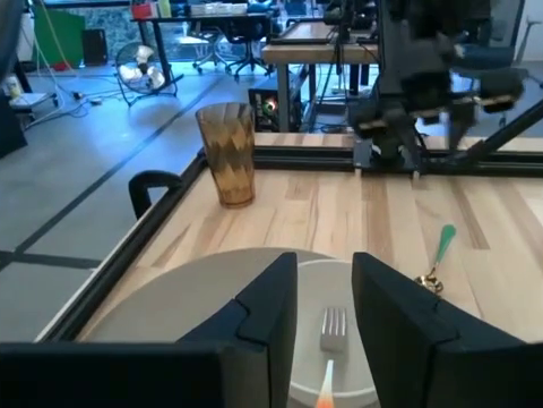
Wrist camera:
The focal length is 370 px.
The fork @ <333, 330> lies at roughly 15.2in from the camera.
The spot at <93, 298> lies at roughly 18.0in from the camera.
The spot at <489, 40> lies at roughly 112.5in from the camera.
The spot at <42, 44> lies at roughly 176.8in from the camera.
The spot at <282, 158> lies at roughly 29.4in from the camera.
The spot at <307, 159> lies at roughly 28.8in from the camera.
